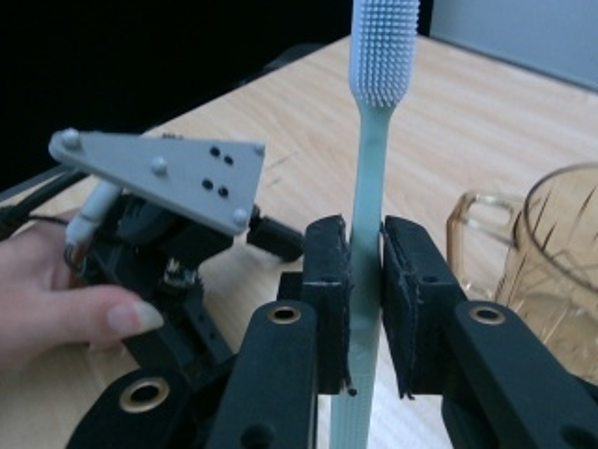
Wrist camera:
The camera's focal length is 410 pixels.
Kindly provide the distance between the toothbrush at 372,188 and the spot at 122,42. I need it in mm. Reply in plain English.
Taking depth into account, the toothbrush at 372,188 and the spot at 122,42 are 1297 mm apart.
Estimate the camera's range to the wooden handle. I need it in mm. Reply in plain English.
This photo doesn't show any wooden handle.
